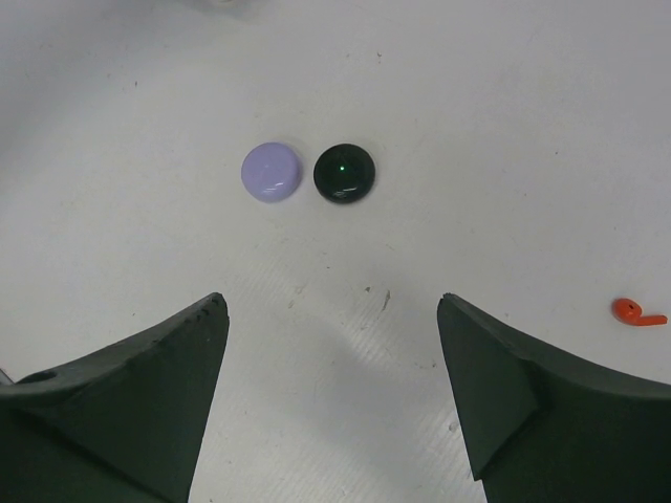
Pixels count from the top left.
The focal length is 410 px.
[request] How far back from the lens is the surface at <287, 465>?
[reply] 28.9 cm
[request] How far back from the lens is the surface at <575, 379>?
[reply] 7.3 cm
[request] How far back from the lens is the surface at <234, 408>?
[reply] 30.5 cm
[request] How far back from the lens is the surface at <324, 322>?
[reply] 31.0 cm
